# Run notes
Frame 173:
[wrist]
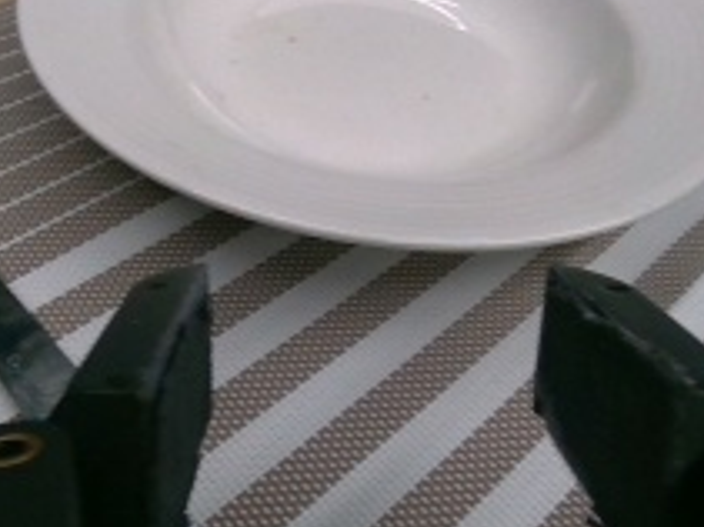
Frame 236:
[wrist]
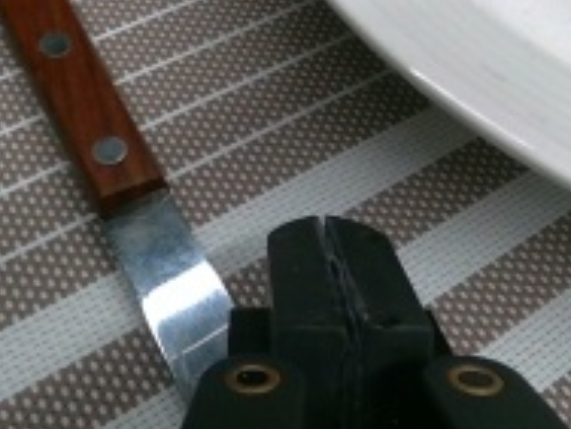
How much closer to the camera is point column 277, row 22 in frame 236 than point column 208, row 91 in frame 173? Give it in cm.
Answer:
6.9 centimetres
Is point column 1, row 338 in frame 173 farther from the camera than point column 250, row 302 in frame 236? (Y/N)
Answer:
Y
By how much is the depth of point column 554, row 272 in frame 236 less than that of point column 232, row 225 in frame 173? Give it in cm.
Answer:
7.2 centimetres
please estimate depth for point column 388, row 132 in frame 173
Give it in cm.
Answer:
21.6 centimetres
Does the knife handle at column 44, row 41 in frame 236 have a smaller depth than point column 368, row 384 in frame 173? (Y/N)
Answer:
Y
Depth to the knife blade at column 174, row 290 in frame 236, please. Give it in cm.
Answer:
11.0 centimetres
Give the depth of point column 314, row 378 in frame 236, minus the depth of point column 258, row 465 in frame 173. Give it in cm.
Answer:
-7.4 centimetres
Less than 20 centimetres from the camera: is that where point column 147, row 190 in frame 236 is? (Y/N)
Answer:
Y
